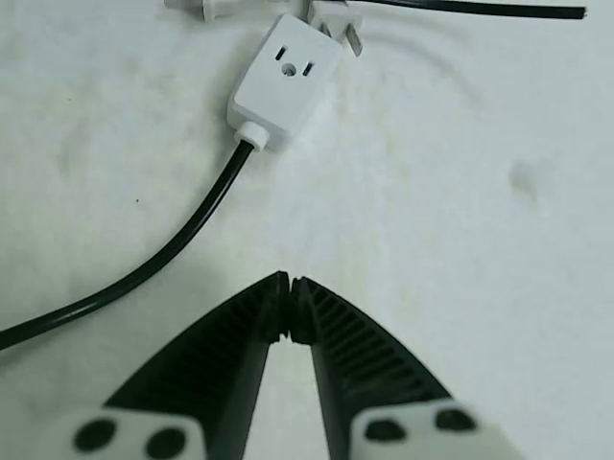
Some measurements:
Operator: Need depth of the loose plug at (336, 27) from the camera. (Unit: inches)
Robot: Around 7.3 in.
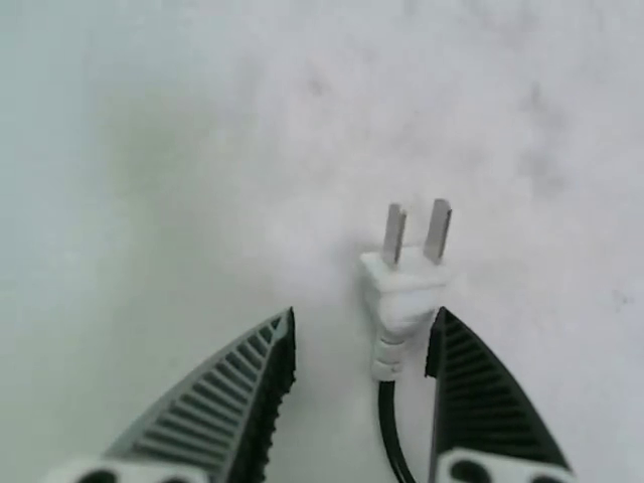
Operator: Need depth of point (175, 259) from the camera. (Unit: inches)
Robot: Around 6.5 in.
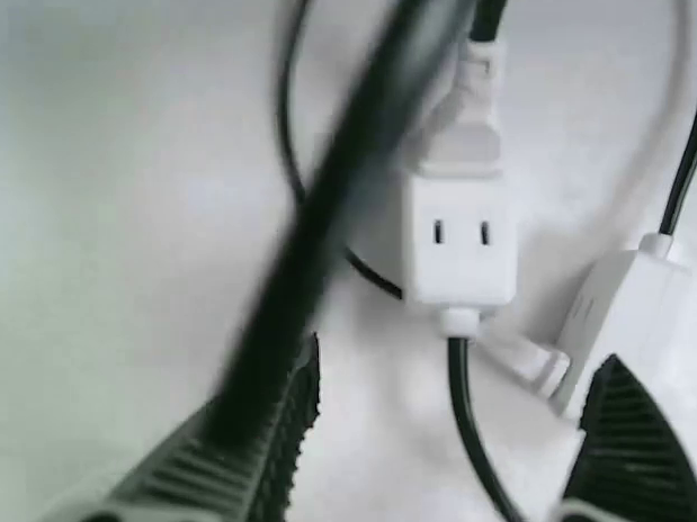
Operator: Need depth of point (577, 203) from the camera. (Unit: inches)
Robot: Around 6.3 in.
